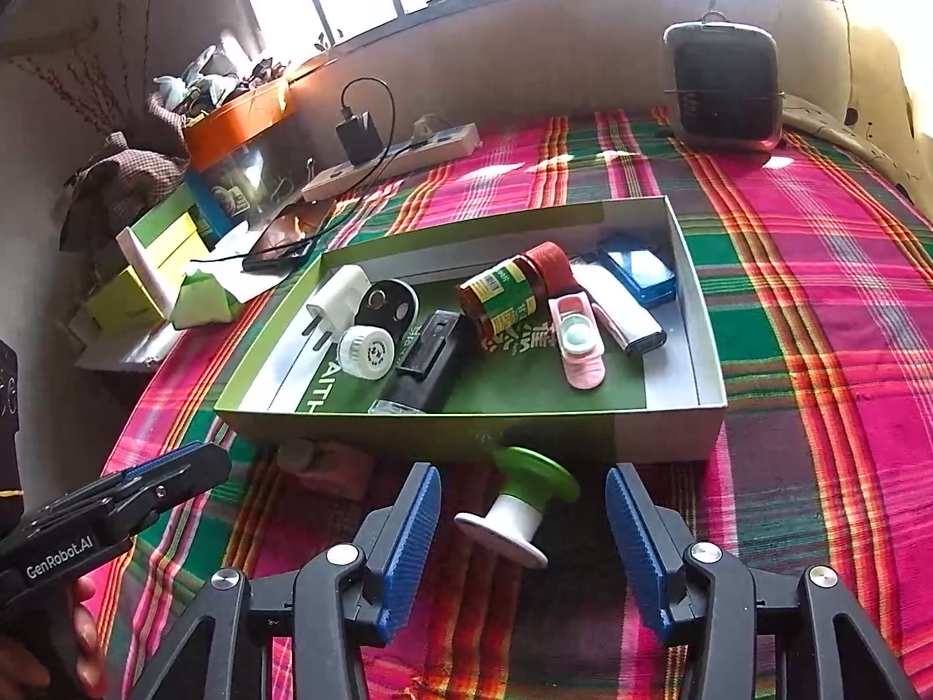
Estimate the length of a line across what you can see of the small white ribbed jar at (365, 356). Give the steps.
Actual size ~ 2.7 cm
Edge pixels: (362, 378), (370, 326)
Size in the image = sqrt((370 - 362)**2 + (378 - 326)**2) = 53 px
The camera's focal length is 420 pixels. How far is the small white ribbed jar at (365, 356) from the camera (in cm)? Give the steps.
Depth = focal length * actual size / size in the image = 420 * 2.7 / 53 = 21.4 cm
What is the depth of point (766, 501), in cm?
12.8
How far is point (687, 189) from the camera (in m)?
0.289
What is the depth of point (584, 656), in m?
0.110
